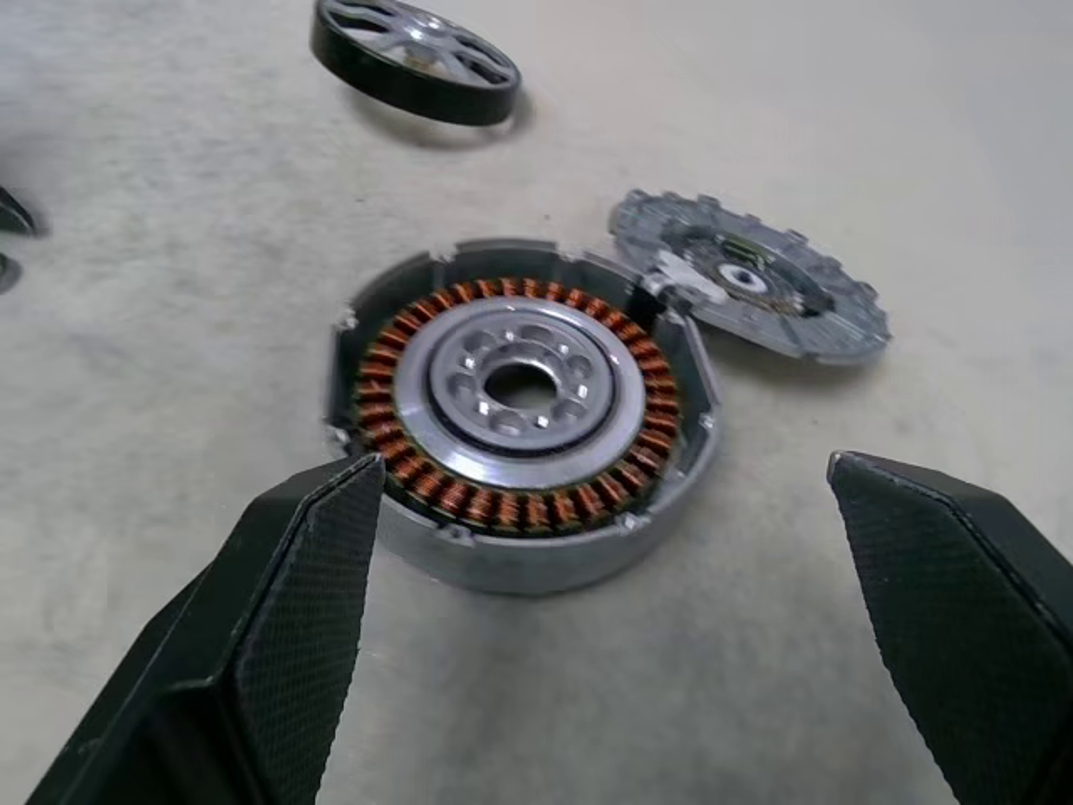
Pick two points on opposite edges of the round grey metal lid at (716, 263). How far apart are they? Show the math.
True size: about 6.8 cm
Edge pixels: (611, 220), (889, 333)
Apparent size = sqrt((889 - 611)^2 + (333 - 220)^2) = 300 px
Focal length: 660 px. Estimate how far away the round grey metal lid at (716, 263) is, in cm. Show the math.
Depth = focal length * true size / apparent size = 660 * 6.8 / 300 = 15.0 cm
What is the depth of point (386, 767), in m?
0.09
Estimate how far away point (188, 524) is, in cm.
11.1
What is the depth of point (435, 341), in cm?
12.7
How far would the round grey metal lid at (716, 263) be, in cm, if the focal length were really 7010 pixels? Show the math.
Depth = focal length * true size / apparent size = 7010 * 6.8 / 300 = 158.9 cm
